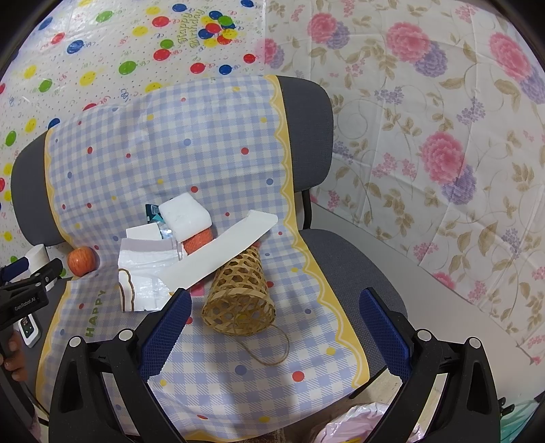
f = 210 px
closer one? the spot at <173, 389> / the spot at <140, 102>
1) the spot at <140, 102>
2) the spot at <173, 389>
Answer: 2)
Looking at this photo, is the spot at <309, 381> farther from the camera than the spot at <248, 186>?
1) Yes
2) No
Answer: 2)
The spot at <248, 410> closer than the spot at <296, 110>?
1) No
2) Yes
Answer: 2)
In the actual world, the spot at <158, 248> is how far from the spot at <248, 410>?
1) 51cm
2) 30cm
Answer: 2)
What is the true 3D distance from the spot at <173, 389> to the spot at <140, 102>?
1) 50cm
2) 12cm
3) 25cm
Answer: 1)
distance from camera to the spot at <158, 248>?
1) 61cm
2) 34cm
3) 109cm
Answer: 2)
